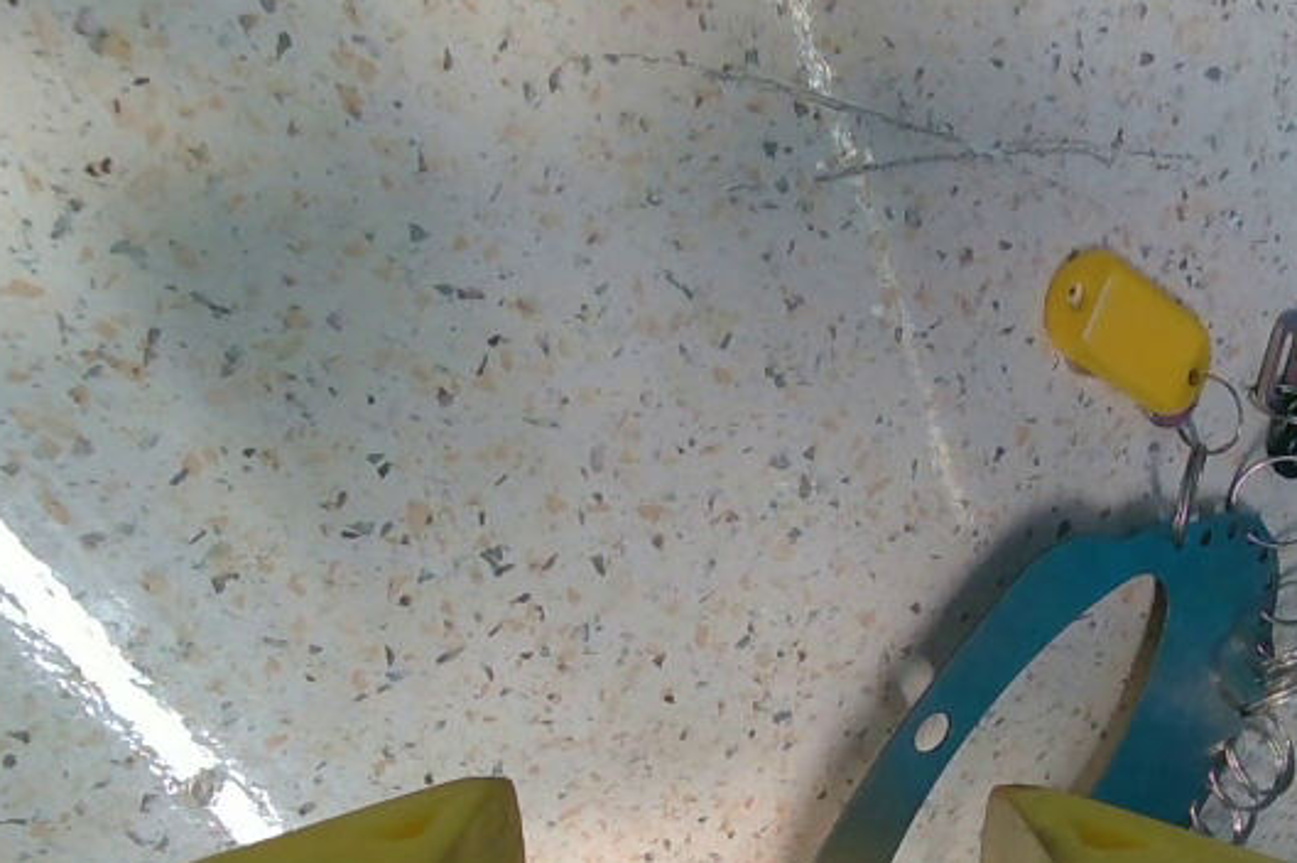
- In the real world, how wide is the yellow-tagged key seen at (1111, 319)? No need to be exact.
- 2 centimeters
